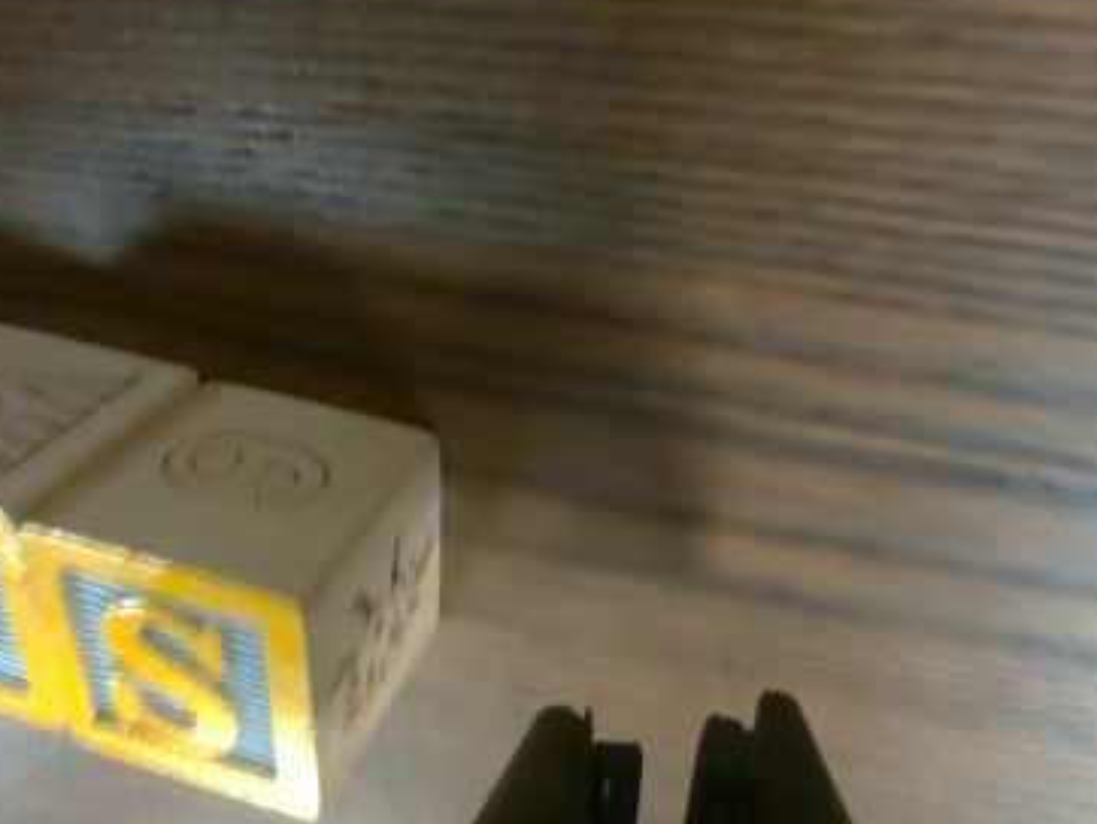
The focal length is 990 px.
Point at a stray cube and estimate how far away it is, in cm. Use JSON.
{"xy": [234, 549], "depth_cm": 9.3}
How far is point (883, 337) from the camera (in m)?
0.093
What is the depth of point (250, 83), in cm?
9.8
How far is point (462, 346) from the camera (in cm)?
10.6
